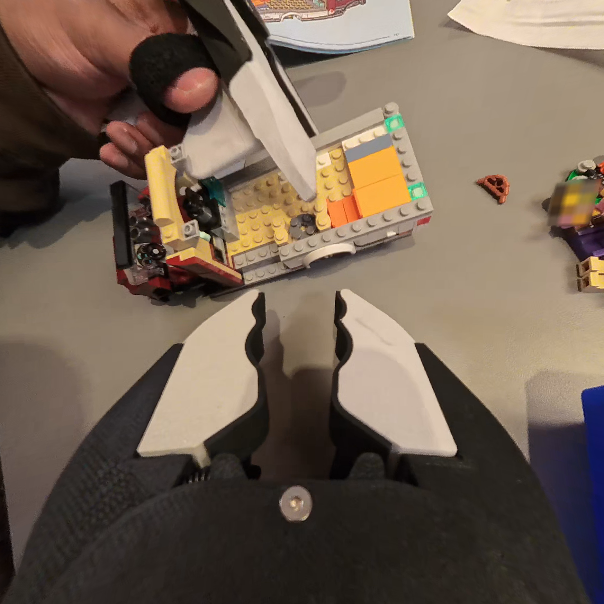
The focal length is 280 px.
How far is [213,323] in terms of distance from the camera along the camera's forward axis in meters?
0.103

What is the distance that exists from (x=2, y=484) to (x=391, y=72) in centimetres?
41.6

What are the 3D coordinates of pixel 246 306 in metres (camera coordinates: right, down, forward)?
(-0.022, 0.002, 0.113)

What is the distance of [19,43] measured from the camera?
0.467 ft

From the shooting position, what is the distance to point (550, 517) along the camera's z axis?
1.97 inches

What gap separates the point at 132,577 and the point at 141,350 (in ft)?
0.573

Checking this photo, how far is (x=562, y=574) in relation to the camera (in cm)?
4.3

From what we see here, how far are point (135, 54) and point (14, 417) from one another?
9.55 inches

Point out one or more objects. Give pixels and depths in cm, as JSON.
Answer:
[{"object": "van", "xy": [294, 209], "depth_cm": 16.1}]

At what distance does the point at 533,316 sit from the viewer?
5.55 inches

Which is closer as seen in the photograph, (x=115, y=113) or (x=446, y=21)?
(x=115, y=113)

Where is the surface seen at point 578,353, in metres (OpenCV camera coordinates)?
(0.130, 0.025, 0.130)

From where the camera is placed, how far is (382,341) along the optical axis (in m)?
0.094

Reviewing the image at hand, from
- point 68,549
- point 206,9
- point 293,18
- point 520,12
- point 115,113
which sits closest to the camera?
point 68,549

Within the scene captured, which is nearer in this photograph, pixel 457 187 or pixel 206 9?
pixel 206 9

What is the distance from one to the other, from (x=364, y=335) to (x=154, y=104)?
0.144m

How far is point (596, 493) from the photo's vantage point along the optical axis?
3.73 inches

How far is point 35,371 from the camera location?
0.209m
